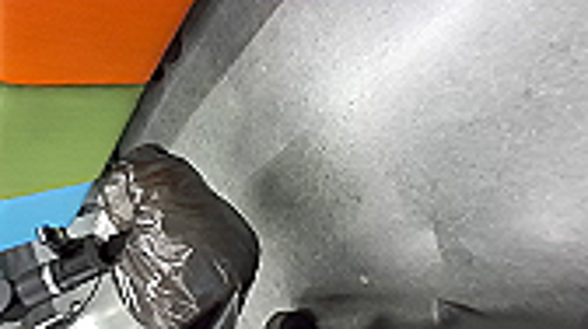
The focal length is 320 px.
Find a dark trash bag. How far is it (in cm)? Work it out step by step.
Location: (183, 271)
Edges: (128, 245), (245, 226)
Apparent span = √((245 - 128)² + (245 - 226)²) = 119 px
Real span ≈ 18.6 cm
Depth = focal length × real span / apparent span = 320 × 18.6 / 119 = 50.0 cm
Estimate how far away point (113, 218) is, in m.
0.536
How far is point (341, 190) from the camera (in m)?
0.649
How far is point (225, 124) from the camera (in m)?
0.837
